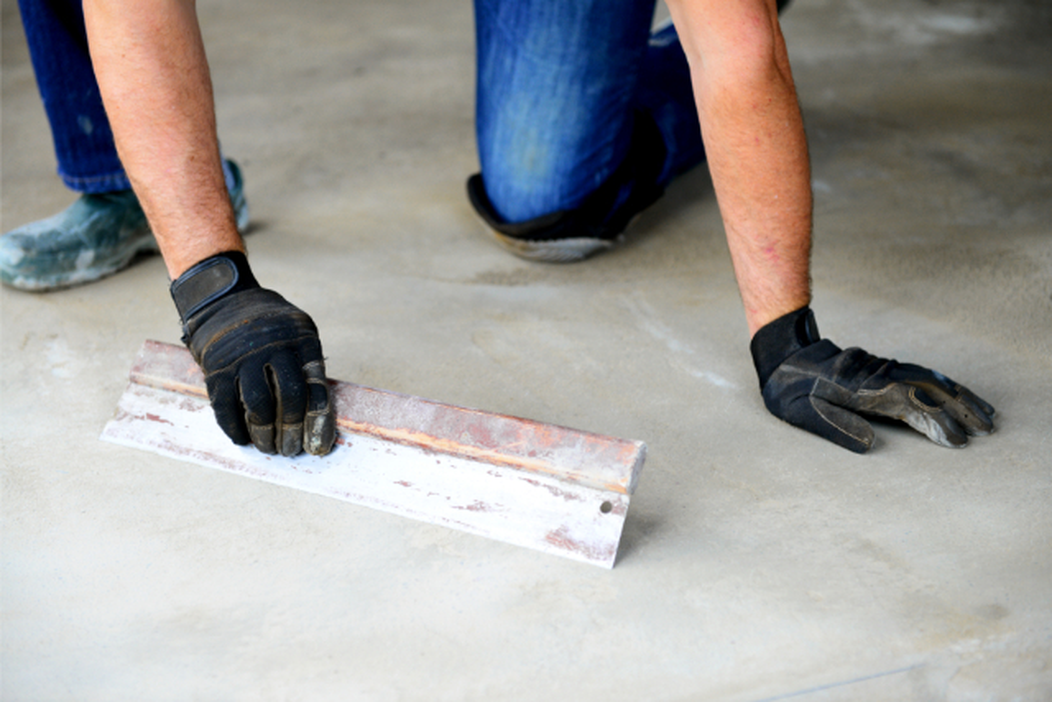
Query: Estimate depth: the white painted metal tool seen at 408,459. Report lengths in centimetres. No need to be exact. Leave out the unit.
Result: 128
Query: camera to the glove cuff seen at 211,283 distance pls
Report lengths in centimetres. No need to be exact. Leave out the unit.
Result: 133
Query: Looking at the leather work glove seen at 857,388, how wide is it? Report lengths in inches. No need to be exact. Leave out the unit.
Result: 4
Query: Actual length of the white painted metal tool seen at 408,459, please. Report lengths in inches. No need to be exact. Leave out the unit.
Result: 18
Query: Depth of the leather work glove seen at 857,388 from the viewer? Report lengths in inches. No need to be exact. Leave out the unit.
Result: 53
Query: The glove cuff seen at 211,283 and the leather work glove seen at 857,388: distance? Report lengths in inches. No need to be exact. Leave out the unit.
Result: 25
